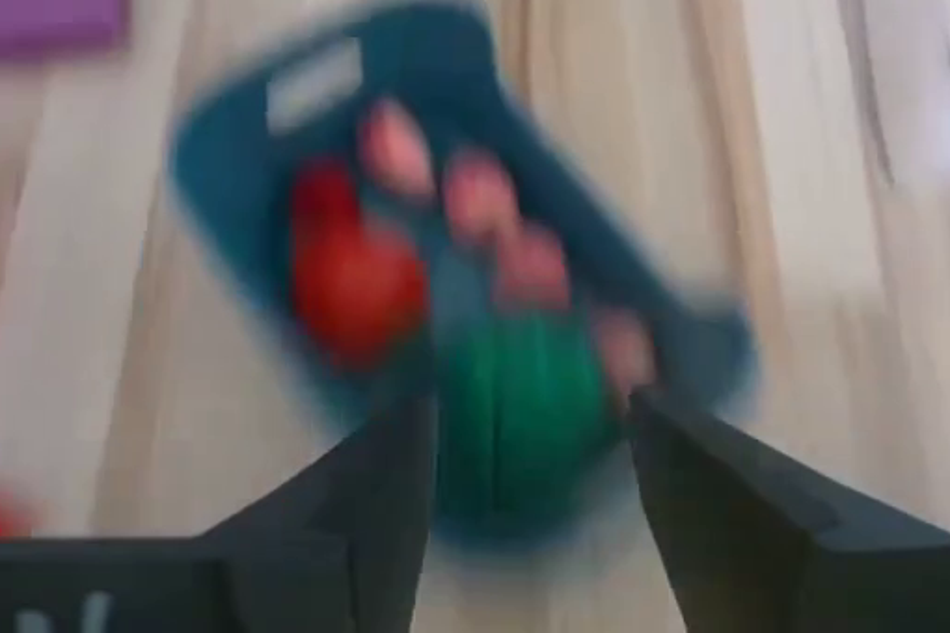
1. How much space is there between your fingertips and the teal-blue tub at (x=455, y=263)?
91 mm in a straight line.
